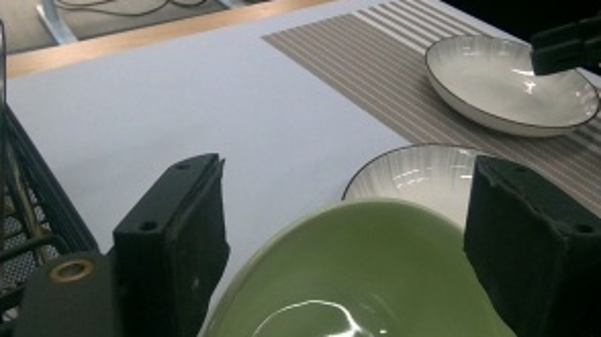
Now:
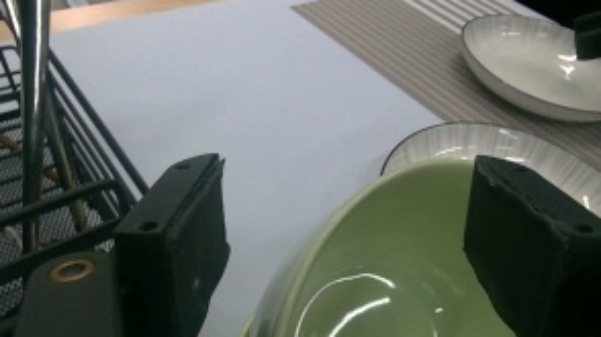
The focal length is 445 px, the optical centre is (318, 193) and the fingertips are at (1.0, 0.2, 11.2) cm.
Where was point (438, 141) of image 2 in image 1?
[400, 164]
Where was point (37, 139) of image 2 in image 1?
out of view
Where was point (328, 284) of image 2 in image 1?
[277, 314]
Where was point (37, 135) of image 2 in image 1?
out of view
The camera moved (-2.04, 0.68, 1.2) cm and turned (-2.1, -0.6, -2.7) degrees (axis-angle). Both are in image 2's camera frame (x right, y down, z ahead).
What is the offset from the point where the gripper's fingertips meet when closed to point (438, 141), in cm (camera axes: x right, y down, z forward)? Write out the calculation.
In image 1: (400, 164)
Lens distortion: small
With the camera's turn undone = (400, 164) rotated by (2.1, 0.6, 2.7) degrees = (407, 152)
Shift in x = 407 - 438 = -31 px
Pixels from centre = 407 - 318 = 89 px
Depth = (focal length * move right - pixels from centre * move ahead) / shift = (445 * (-2.04) - 89 * 1.2) / (-31) = (-907.8 - 106.8) / (-31) = -1014.6 / (-31) = 32.7 cm
Right of the camera = (x - centre x) * depth / focal length = (438 - 318) * 32.7 / 445 = 8.8 cm
Down from the camera = (y - centre y) * depth / focal length = (141 - 193) * 32.7 / 445 = -3.8 cm
Offset = (right, down, depth) - fingertips = (8.8, -3.8, 32.7) - (1.0, 0.2, 11.2) = (7.8, -4.0, 21.5) cm
Between the fingers? no
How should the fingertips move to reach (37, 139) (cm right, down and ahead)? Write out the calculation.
In image 1: out of view, so can't triangulate
Estimated depth ≈ 16.6 cm
Right of the camera = (x - centre x) * depth / focal length = (37 - 318) * 16.6 / 445 = -10.5 cm
Down from the camera = (y - centre y) * depth / focal length = (139 - 193) * 16.6 / 445 = -2.0 cm
Offset = (right, down, depth) - fingertips = (-10.5, -2.0, 16.6) - (1.0, 0.2, 11.2) = (-11.5, -2.2, 5.4) cm
Between the fingers? no
